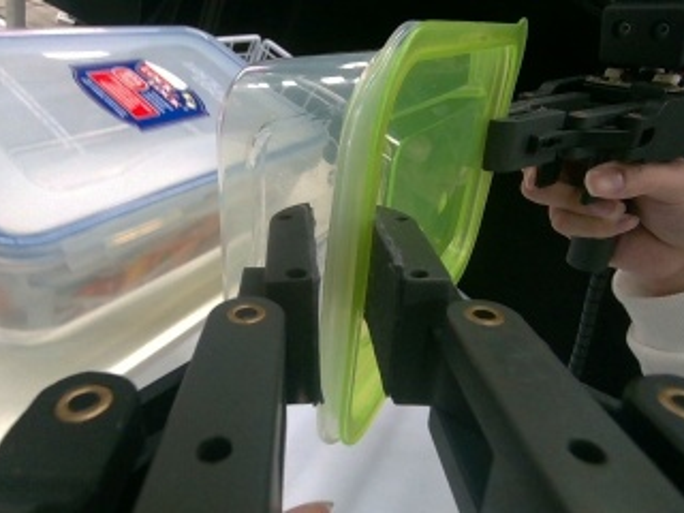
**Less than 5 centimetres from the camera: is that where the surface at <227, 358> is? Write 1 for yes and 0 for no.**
0

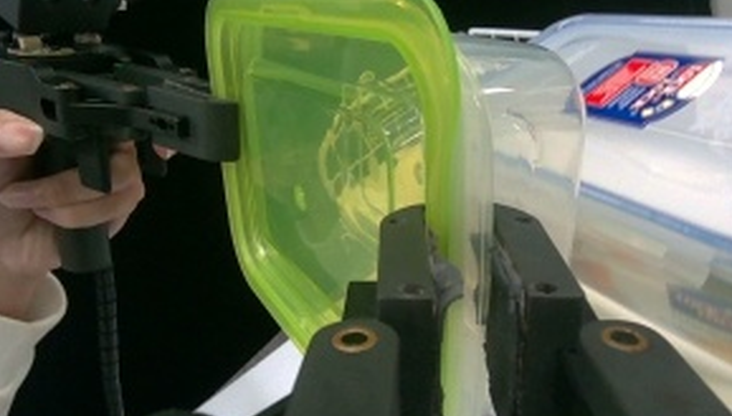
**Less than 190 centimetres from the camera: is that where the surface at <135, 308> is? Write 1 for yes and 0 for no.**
1

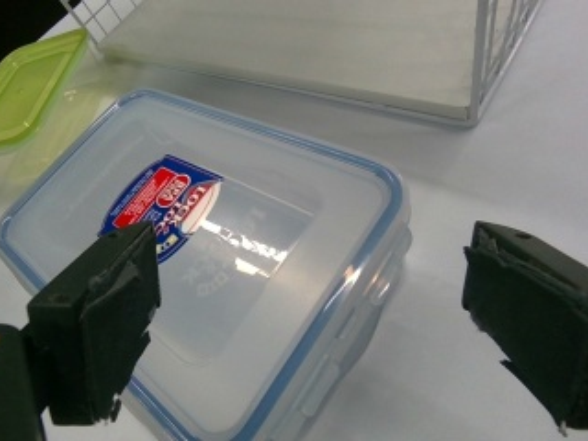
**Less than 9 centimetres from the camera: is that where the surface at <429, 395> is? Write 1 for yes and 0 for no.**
0

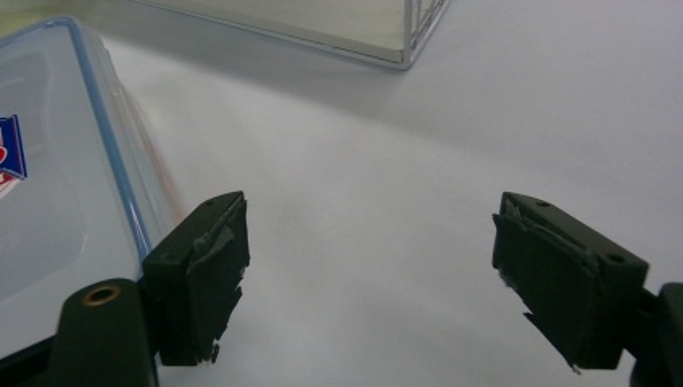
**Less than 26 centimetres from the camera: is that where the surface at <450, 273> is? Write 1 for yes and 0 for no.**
1

